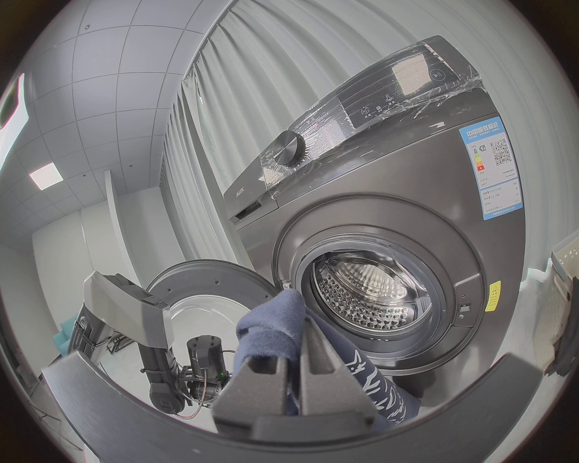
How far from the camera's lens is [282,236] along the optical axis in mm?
353

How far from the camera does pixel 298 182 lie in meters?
0.262

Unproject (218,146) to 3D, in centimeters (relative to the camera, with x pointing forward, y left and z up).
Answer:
(123.8, 65.0, 77.4)

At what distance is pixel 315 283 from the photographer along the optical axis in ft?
1.416

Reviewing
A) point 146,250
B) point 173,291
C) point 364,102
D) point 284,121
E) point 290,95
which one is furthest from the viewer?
point 146,250

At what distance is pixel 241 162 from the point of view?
1.123 meters

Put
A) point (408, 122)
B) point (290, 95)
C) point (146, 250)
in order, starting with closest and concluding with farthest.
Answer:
point (408, 122) → point (290, 95) → point (146, 250)

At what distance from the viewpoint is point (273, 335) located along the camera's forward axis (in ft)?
0.214

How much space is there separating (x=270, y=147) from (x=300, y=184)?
0.101 m

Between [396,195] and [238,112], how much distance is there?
1297 mm

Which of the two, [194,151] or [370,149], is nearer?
[370,149]

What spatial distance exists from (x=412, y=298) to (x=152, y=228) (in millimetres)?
4537

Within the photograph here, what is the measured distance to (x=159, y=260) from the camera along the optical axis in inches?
115.62

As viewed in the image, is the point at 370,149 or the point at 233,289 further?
the point at 233,289

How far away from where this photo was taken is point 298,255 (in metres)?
0.345

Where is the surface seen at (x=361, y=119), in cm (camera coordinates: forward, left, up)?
(16.2, -9.1, 14.3)

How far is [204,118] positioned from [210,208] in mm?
934

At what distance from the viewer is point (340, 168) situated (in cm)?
21.0

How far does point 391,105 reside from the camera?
13.3 cm

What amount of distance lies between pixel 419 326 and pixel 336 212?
12.59 inches

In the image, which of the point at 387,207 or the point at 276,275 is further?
the point at 276,275

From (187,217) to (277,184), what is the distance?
2212mm

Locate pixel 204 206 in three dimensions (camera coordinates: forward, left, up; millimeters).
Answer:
(1447, 856, 255)
